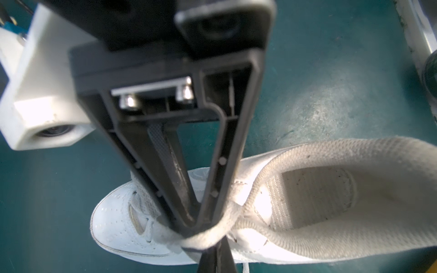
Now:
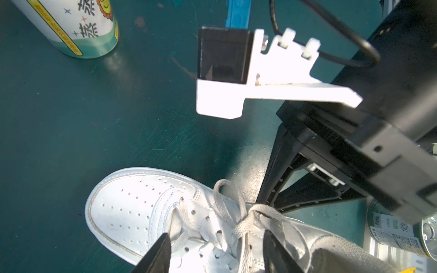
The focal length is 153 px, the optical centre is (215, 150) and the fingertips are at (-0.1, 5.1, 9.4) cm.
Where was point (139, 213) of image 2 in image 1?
[116, 220]
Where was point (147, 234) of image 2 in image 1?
[128, 235]
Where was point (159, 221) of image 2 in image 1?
[127, 220]
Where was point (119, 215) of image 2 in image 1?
[107, 228]
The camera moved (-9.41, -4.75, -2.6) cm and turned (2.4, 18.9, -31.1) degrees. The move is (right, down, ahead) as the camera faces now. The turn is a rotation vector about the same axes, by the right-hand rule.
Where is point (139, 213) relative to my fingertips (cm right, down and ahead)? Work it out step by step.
Same point in image 1: (116, 220)
Lens distortion: small
With the camera's turn undone = (116, 220) rotated by (-2.4, -18.9, 31.1) degrees = (-20, 153)
Shift in x = -20 - 139 = -159 px
Pixels from centre = -20 - 215 = -235 px
Depth = (focal length × move right - pixels from centre × move ahead) / shift = (153 × (-9.41) - (-235) × (-2.6)) / (-159) = (-1439.73 - 611) / (-159) = -2050.73 / (-159) = 12.9 cm
Right of the camera ≈ -6.3 cm
Down from the camera ≈ 4.9 cm
From the fingertips = (right, down, depth) - fingertips = (-6.3, 4.9, 12.9) - (-0.1, 5.1, 9.4) = (-6.2, -0.2, 3.5) cm
Would the fingertips close on that exact spot? no
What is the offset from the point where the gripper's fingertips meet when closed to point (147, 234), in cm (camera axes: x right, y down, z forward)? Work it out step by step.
Same point in image 1: (128, 235)
Lens distortion: small
With the camera's turn undone = (128, 235) rotated by (-2.4, -18.9, 31.1) degrees = (-13, 180)
Shift in x = -13 - 147 = -160 px
Pixels from centre = -13 - 215 = -228 px
Depth = (focal length × move right - pixels from centre × move ahead) / shift = (153 × (-9.41) - (-228) × (-2.6)) / (-160) = (-1439.73 - 592.8) / (-160) = -2032.53 / (-160) = 12.7 cm
Right of the camera ≈ -5.6 cm
Down from the camera ≈ 6.5 cm
From the fingertips = (right, down, depth) - fingertips = (-5.6, 6.5, 12.7) - (-0.1, 5.1, 9.4) = (-5.5, 1.4, 3.3) cm
Would the fingertips close on that exact spot? no
